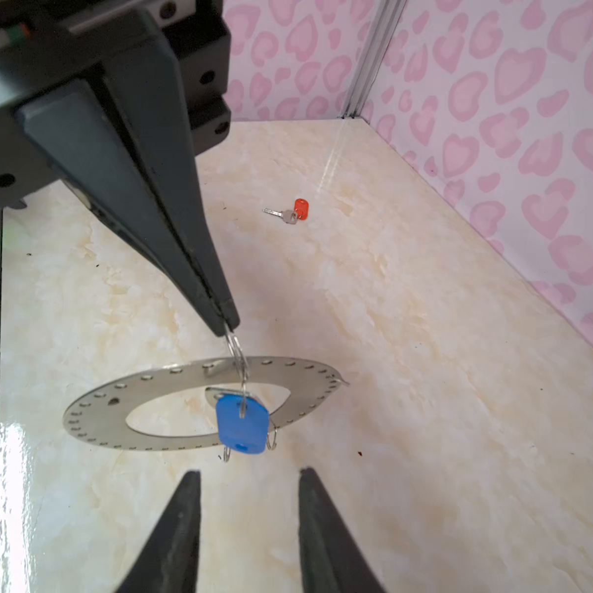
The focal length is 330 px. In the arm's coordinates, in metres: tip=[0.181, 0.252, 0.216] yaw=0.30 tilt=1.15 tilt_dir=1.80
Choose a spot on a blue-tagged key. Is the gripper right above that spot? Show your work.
Blue-tagged key: at (242, 424)
Spot straight below the gripper: (203, 547)
Gap right in the picture ≈ 0.005 m
Gap up in the picture ≈ 0.029 m
Picture right, in the arm's axes = (cos(yaw), sin(yaw)) = (cos(0.30), sin(0.30)) = (0.955, 0.296)
Picture up, in the arm's axes = (-sin(yaw), cos(yaw)) = (-0.296, 0.955)
Move = gap right × picture right + gap up × picture up = 0.005 × (0.955, 0.296) + 0.029 × (-0.296, 0.955) = (-0.004, 0.029) m
Goal = tip + move = (0.181, 0.252) + (-0.004, 0.029) = (0.177, 0.281) m
Length of the move = √((-0.004)² + 0.029²) = 0.029 m
Lined up (within 0.02 m)? 0.029 ≥ 0.02, so no
